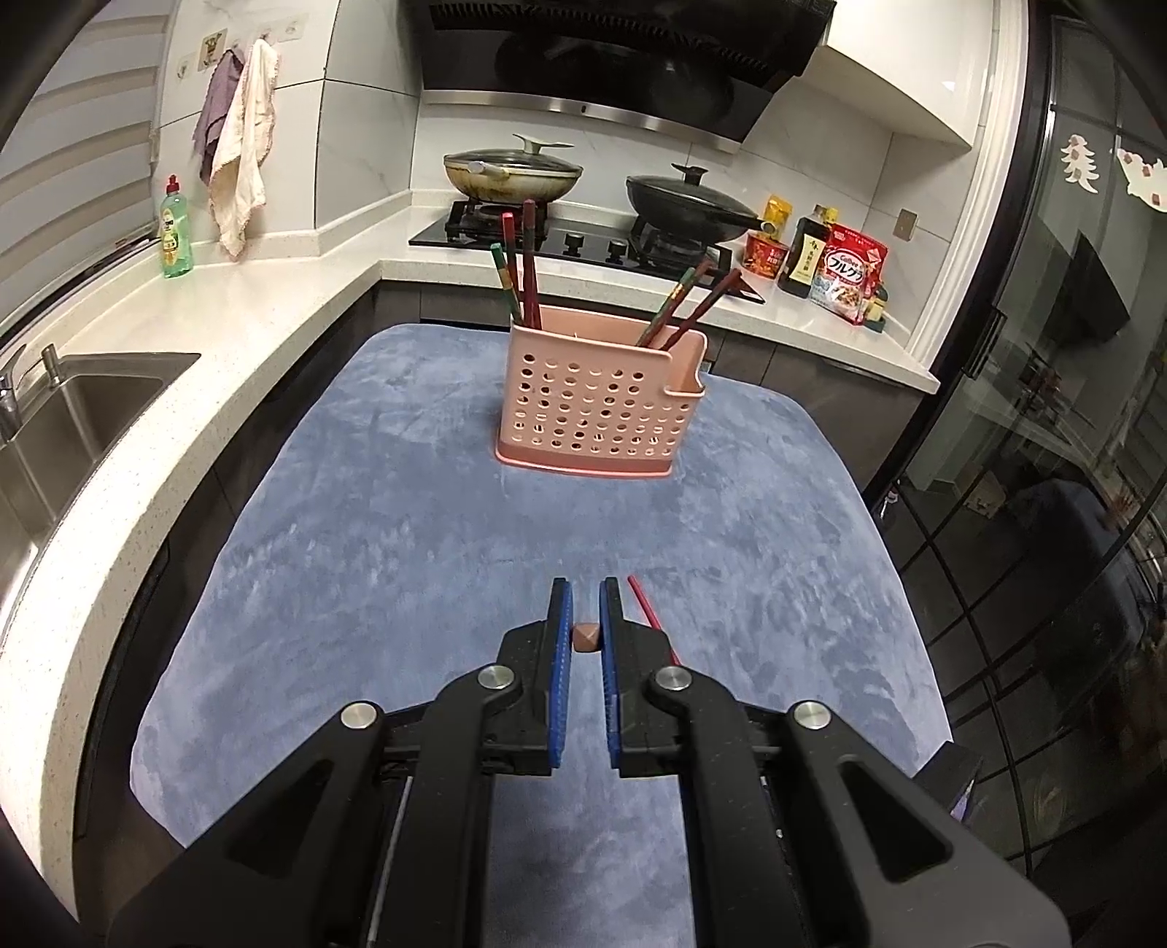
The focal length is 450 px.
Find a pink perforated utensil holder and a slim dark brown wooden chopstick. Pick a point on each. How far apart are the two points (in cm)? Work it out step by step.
Pink perforated utensil holder: at (589, 402), depth: about 39.5 cm
Slim dark brown wooden chopstick: at (731, 278), depth: about 32.4 cm
Difference in the image plane: about 14.8 cm
Depth difference = 39.5 - 32.4 = 7.1 cm
Total distance = sqrt(difference in the image plane^2 + depth difference^2) = sqrt(14.8^2 + 7.1^2) = 16.4 cm
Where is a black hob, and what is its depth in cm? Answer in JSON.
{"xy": [472, 225], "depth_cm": 86.6}
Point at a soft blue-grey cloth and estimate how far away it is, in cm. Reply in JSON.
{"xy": [383, 558], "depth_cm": 32.7}
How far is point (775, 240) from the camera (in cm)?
114.0
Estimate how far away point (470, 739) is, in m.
0.062
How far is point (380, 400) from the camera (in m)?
0.470
